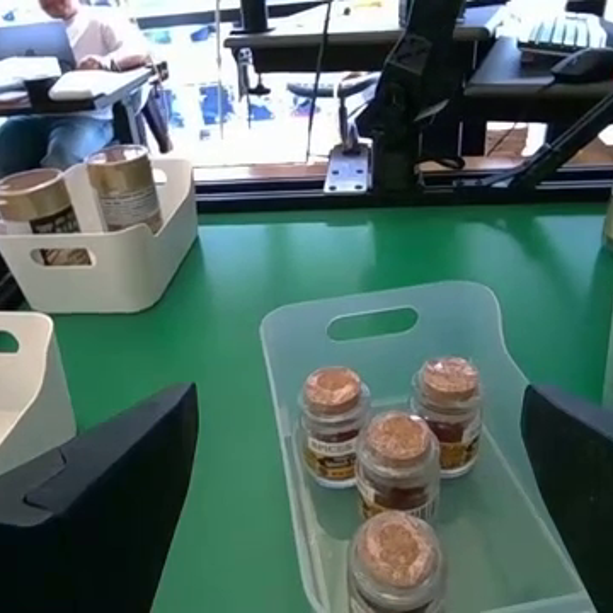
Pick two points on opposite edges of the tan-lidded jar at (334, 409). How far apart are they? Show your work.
True size ≈ 6.7 cm
Endpoints: (334, 366), (334, 487)
Size in the image = 487 - 366 = 121 px
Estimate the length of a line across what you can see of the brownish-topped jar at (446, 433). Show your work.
True size ≈ 6.8 cm
Endpoints: (446, 358), (446, 477)
Size in the image = 477 - 358 = 119 px
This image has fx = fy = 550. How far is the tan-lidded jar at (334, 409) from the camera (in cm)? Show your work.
Distance = focal length * true size / size in the image = 550 * 6.7 / 121 = 30.5 cm
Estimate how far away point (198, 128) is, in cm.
325.7
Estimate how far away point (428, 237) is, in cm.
57.3
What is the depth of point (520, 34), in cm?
102.9
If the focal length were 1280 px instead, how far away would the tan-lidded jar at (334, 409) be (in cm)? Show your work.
Distance = focal length * true size / size in the image = 1280 * 6.7 / 121 = 70.9 cm
